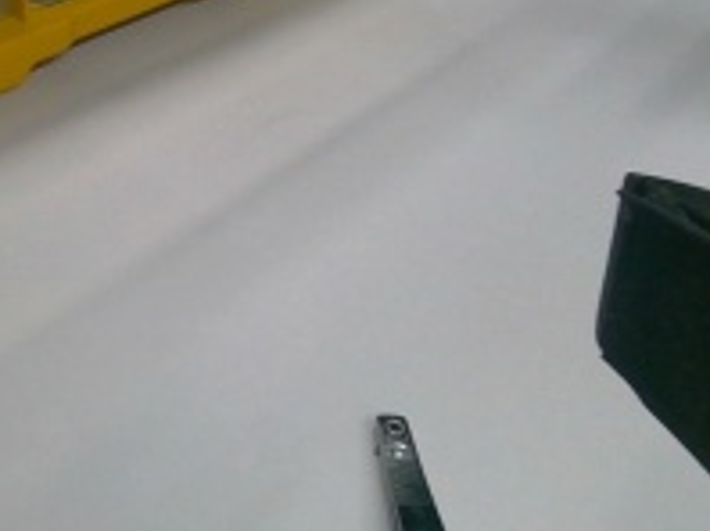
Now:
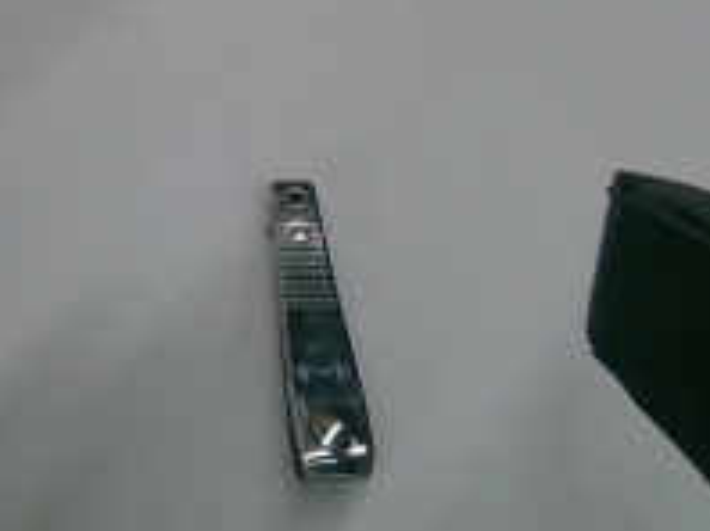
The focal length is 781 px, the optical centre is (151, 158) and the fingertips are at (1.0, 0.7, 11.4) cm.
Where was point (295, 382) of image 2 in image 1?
out of view
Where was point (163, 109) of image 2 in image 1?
[293, 359]
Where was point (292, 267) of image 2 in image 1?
[397, 476]
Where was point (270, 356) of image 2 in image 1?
out of view
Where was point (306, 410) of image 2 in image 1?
out of view
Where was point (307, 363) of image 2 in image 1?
out of view
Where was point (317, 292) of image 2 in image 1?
[417, 494]
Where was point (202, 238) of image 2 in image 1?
[327, 455]
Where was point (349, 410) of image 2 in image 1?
out of view
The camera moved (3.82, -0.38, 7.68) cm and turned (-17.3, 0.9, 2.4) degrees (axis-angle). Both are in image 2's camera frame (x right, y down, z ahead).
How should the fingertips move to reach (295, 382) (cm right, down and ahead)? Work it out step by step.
Match in image 1: out of view, so can't triangulate
Estimated depth ≈ 13.2 cm
Right of the camera = (x − centre x) × depth ÷ focal length = (295 − 151) × 13.2 ÷ 781 = 2.4 cm
Down from the camera = (y − centre y) × depth ÷ focal length = (382 − 158) × 13.2 ÷ 781 = 3.8 cm
Offset = (right, down, depth) − fingertips = (2.4, 3.8, 13.2) − (1.0, 0.7, 11.4) = (1.4, 3.1, 1.8) cm
If I closed now, would that point be between the fingertips? no
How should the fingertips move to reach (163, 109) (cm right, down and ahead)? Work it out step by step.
Match in image 1: (293, 359)
Lens distortion: small
With the camera's turn undone = (293, 359) rotated by (17.3, -0.9, -2.4) degrees = (279, 113)
Disparity in x = 279 − 163 = 116 px
Pixels from centre = 279 − 151 = 128 px
Depth = (focal length × move right − pixels from centre × move ahead) ÷ disparity = (781 × 3.82 − 128 × 7.68) ÷ 116 = (2983.42 − 983.04) ÷ 116 = 2000.38 ÷ 116 = 17.2 cm
Right of the camera = (x − centre x) × depth ÷ focal length = (163 − 151) × 17.2 ÷ 781 = 0.3 cm
Down from the camera = (y − centre y) × depth ÷ focal length = (109 − 158) × 17.2 ÷ 781 = -1.1 cm
Offset = (right, down, depth) − fingertips = (0.3, -1.1, 17.2) − (1.0, 0.7, 11.4) = (-0.7, -1.8, 5.8) cm
If I closed now, would that point be between the fingertips? no
